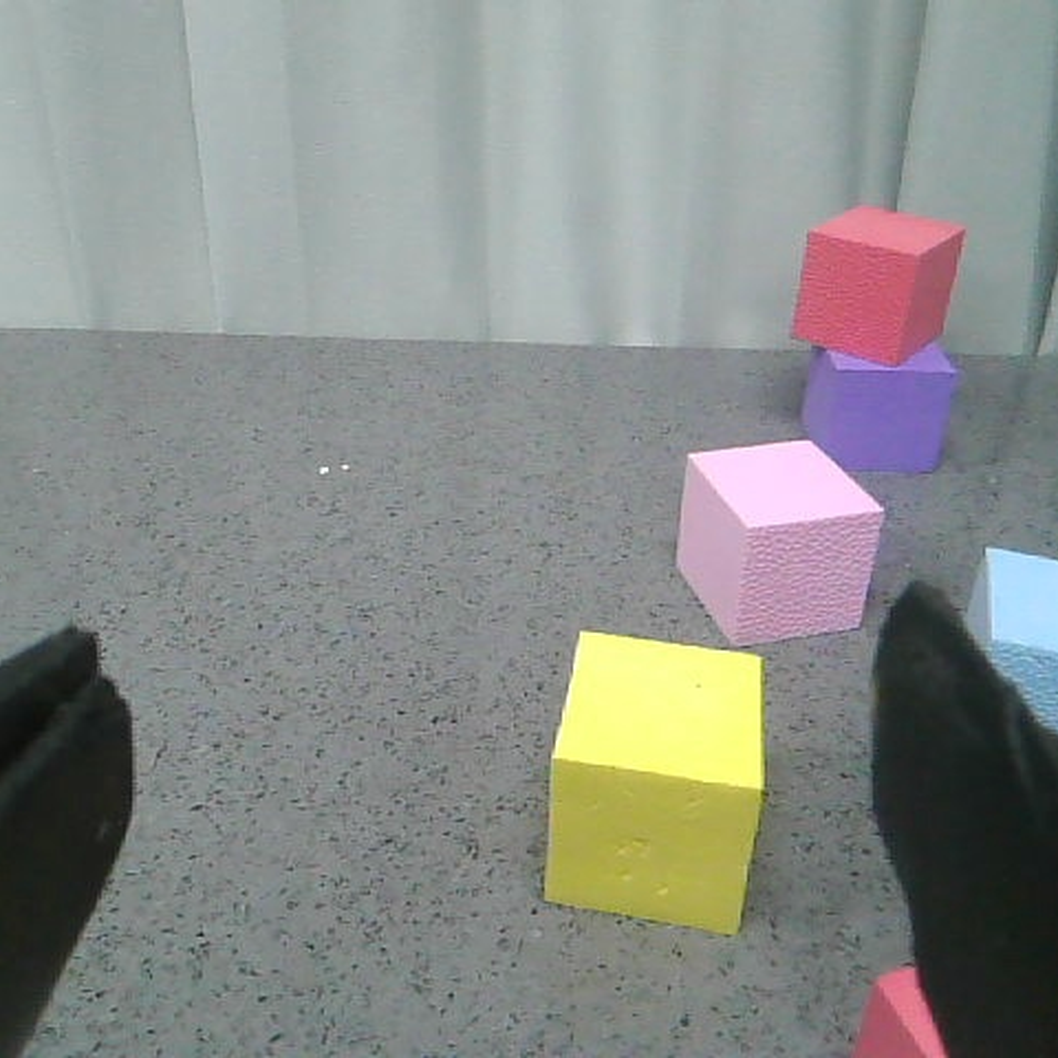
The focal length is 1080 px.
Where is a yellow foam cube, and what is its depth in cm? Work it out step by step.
Location: (655, 761)
Opposite edges: (634, 916), (679, 646)
Apparent span = sqrt((679 - 634)^2 + (916 - 646)^2) = 274 px
Actual span: about 8.3 cm
Depth = focal length * actual span / apparent span = 1080 * 8.3 / 274 = 32.7 cm
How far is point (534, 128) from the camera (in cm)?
67.1
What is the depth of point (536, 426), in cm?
62.7
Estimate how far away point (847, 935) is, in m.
0.334
